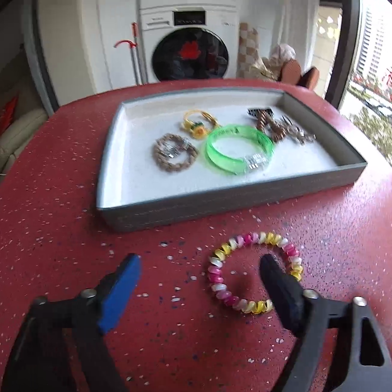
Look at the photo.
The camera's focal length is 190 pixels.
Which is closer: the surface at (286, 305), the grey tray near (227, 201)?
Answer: That would be the surface at (286, 305).
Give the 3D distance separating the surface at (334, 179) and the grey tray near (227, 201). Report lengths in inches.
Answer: My estimate is 4.9 inches.
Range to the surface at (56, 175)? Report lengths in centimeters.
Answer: 20.4 centimeters.
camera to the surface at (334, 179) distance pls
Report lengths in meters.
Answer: Somewhere near 0.158 meters.
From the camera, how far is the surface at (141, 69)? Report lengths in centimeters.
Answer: About 84.9 centimeters.
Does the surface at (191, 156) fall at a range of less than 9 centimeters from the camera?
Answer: nope
